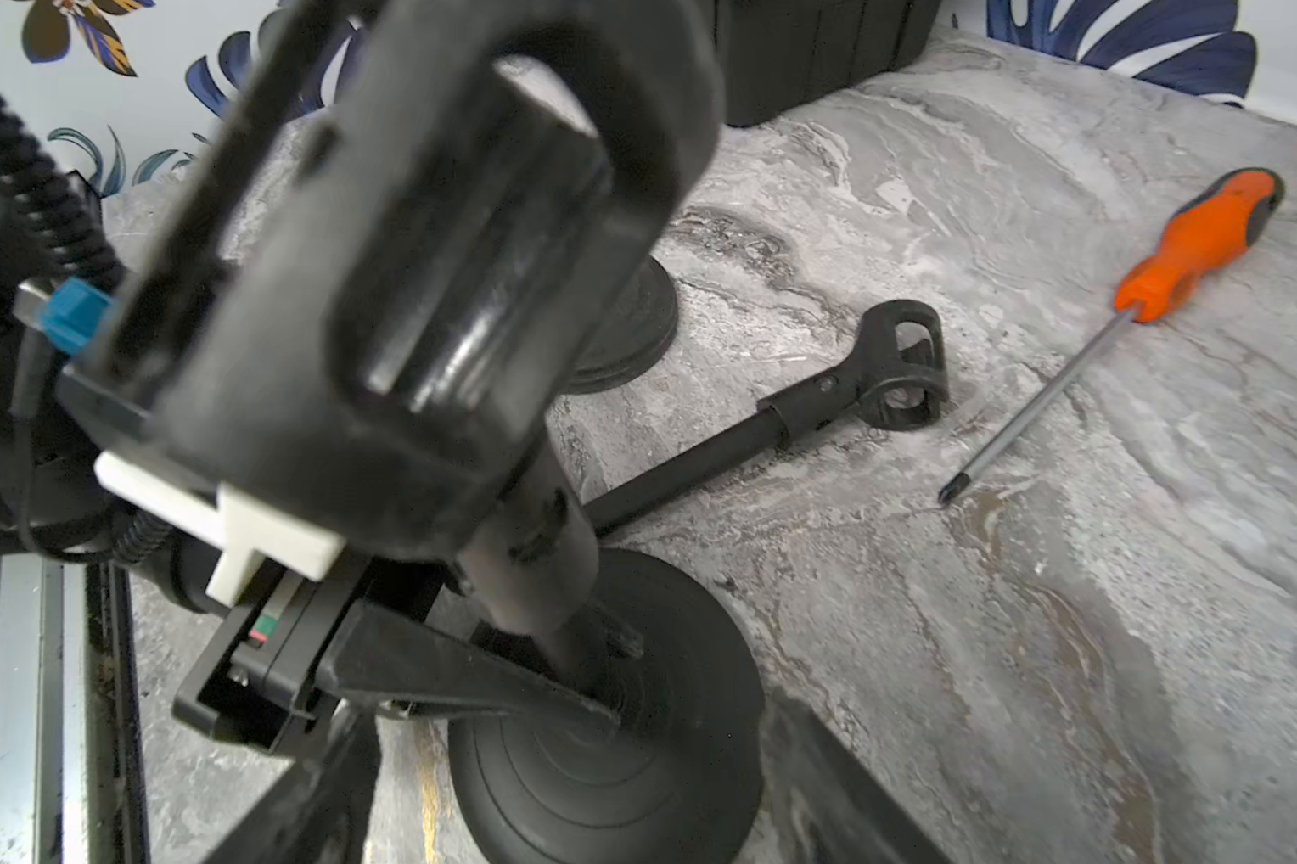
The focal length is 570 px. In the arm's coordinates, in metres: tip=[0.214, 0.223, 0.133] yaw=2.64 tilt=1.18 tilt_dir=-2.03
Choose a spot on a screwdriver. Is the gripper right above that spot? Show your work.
Screwdriver: at (1215, 226)
Spot straight below the gripper: (616, 836)
Offset right in the image ~ 0.305 m
Offset up in the image ~ 0.229 m
Image right, in the arm's axes = (cos(yaw), sin(yaw)) = (cos(2.64), sin(2.64)) = (-0.877, 0.481)
Image up, in the arm's axes = (-sin(yaw), cos(yaw)) = (-0.481, -0.877)
Move = offset right * image right + offset up * image up = 0.305 * (-0.877, 0.481) + 0.229 * (-0.481, -0.877) = (-0.378, -0.054) m
New position = tip + move = (0.214, 0.223) + (-0.378, -0.054) = (-0.164, 0.169) m
Distance to move = sqrt((-0.378)**2 + (-0.054)**2) = 0.382 m
Lined up (within 0.02 m)? 0.382 >= 0.02, so no
